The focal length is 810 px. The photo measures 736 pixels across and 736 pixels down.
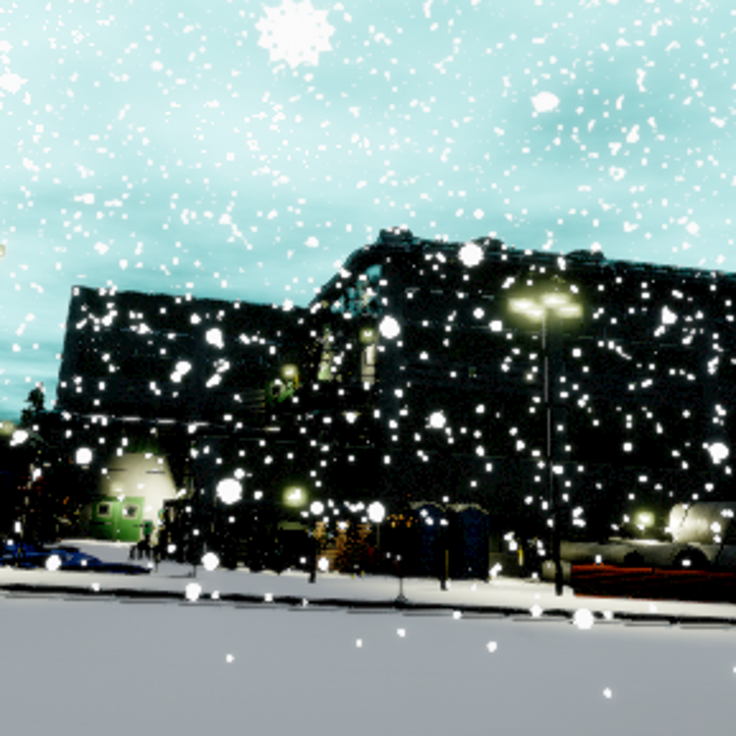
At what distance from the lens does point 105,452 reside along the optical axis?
49.7 meters

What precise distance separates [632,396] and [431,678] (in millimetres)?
30012

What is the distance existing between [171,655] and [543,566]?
87.1 feet

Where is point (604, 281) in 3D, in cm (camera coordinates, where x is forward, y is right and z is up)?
(4014, 1111, 435)

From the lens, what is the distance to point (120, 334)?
2010 inches

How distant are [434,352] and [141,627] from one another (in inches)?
951

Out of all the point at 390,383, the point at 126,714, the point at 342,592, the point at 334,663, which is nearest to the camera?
the point at 126,714

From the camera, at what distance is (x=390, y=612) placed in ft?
74.0

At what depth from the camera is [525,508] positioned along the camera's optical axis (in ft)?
128

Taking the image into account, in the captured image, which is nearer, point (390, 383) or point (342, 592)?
point (342, 592)

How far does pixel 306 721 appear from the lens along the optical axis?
1041 cm

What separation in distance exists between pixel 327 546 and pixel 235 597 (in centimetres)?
1470

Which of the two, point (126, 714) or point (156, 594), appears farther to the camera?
point (156, 594)

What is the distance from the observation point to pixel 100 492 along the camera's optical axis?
162 ft

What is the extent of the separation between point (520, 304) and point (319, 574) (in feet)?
43.3

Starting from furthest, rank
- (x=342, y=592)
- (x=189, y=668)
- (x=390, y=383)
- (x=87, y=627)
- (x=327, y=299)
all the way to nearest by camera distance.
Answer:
(x=327, y=299) > (x=390, y=383) > (x=342, y=592) > (x=87, y=627) > (x=189, y=668)

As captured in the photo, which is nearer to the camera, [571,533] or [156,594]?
[156,594]

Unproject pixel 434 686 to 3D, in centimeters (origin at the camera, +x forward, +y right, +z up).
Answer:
(1328, 88, -459)

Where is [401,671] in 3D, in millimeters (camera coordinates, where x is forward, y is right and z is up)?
(14341, 428, -4748)

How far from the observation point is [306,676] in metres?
13.3

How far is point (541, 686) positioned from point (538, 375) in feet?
89.1

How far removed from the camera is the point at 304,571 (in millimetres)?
34674

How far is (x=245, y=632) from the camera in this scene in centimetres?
1730
